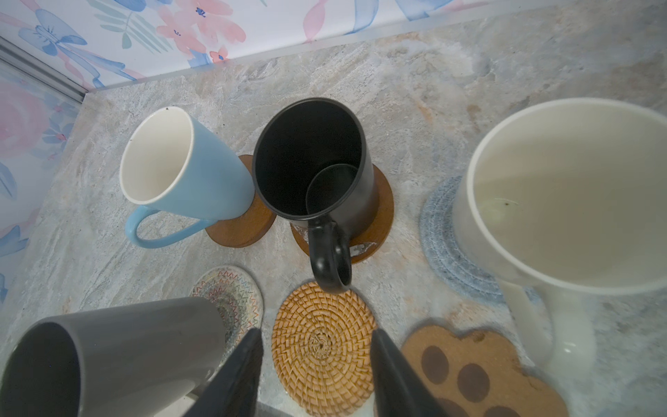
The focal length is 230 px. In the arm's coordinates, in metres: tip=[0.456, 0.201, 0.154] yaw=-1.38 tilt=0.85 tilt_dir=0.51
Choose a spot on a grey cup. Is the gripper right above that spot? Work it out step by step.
Grey cup: pixel (108, 353)
Going straight down, the gripper lands at: (362, 314)
Error right in the picture ≈ -0.132 m
Error up in the picture ≈ -0.013 m
Picture right, in the arm's axes = (cos(yaw), sin(yaw)) = (cos(-1.38), sin(-1.38)) = (0.190, -0.982)
Picture up, in the arm's axes = (-sin(yaw), cos(yaw)) = (0.982, 0.190)
Move = error right × picture right + error up × picture up = -0.132 × (0.190, -0.982) + (-0.013) × (0.982, 0.190) = (-0.038, 0.127) m
Goal = tip + move = (0.456, 0.201) + (-0.038, 0.127) = (0.418, 0.328) m
Distance to move = √((-0.038)² + 0.127²) = 0.133 m
Lined up (within 0.02 m)? 0.133 ≥ 0.02, so no
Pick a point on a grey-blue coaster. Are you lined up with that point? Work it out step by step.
Grey-blue coaster: pixel (444, 248)
Going straight down, the gripper lands at: (362, 314)
Error right in the picture ≈ 0.075 m
Error up in the picture ≈ 0.050 m
Picture right, in the arm's axes = (cos(yaw), sin(yaw)) = (cos(-1.38), sin(-1.38)) = (0.190, -0.982)
Picture up, in the arm's axes = (-sin(yaw), cos(yaw)) = (0.982, 0.190)
Move = error right × picture right + error up × picture up = 0.075 × (0.190, -0.982) + 0.050 × (0.982, 0.190) = (0.063, -0.064) m
Goal = tip + move = (0.456, 0.201) + (0.063, -0.064) = (0.519, 0.137) m
Distance to move = √(0.063² + (-0.064)²) = 0.090 m
Lined up (within 0.02 m)? 0.090 ≥ 0.02, so no
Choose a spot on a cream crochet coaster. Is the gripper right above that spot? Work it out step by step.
Cream crochet coaster: pixel (235, 292)
Going straight down, the gripper lands at: (362, 314)
Error right in the picture ≈ -0.139 m
Error up in the picture ≈ 0.020 m
Picture right, in the arm's axes = (cos(yaw), sin(yaw)) = (cos(-1.38), sin(-1.38)) = (0.190, -0.982)
Picture up, in the arm's axes = (-sin(yaw), cos(yaw)) = (0.982, 0.190)
Move = error right × picture right + error up × picture up = -0.139 × (0.190, -0.982) + 0.020 × (0.982, 0.190) = (-0.007, 0.140) m
Goal = tip + move = (0.456, 0.201) + (-0.007, 0.140) = (0.449, 0.341) m
Distance to move = √((-0.007)² + 0.140²) = 0.140 m
Lined up (within 0.02 m)? 0.140 ≥ 0.02, so no
